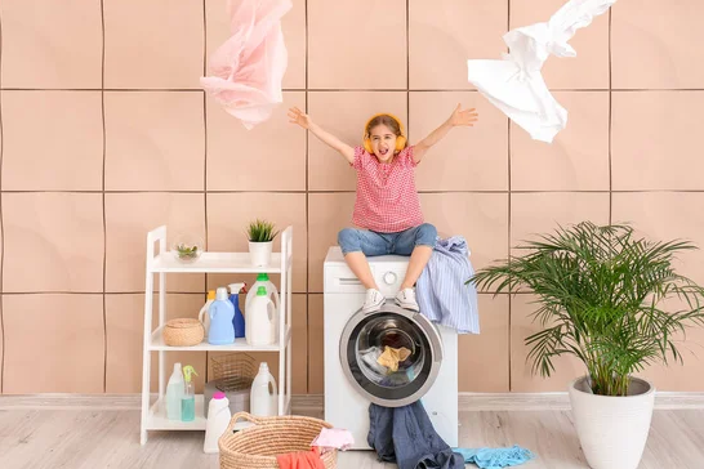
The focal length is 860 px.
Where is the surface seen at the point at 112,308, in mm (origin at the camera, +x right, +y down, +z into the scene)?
(-1019, 316, 3690)

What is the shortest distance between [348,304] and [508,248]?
2.74 ft

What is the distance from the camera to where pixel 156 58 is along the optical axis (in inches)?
142

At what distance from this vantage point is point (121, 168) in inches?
143

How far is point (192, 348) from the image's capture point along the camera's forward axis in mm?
3272

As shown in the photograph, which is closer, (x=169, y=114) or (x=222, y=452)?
(x=222, y=452)

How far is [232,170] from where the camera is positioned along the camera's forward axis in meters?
3.63

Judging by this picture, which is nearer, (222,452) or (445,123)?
(222,452)

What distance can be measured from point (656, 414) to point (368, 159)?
1.60 metres

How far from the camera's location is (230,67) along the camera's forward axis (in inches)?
126

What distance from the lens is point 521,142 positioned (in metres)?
3.59

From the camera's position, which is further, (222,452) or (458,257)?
(458,257)

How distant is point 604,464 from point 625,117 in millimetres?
1448

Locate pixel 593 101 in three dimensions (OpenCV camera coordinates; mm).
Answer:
(1004, -554, 3573)

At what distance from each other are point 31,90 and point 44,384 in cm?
125

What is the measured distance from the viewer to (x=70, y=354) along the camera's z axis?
3.70 metres

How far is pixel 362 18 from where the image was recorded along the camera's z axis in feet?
11.7

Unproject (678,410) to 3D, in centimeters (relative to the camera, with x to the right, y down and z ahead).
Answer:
(137, 74, 361)

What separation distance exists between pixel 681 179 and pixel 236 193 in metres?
1.86

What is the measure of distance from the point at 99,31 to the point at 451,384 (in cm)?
203

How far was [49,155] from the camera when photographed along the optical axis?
11.9ft
